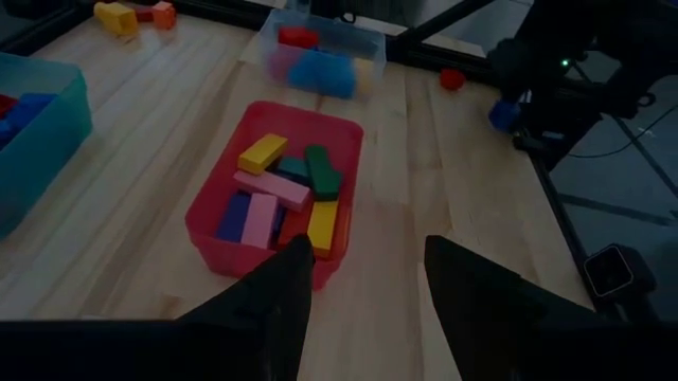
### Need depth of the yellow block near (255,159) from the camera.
34.4 centimeters

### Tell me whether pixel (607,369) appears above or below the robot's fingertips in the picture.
below

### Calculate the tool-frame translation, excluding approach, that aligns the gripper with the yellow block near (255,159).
9.7 centimeters left; 3.0 centimeters down

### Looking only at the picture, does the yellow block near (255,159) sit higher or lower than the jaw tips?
higher

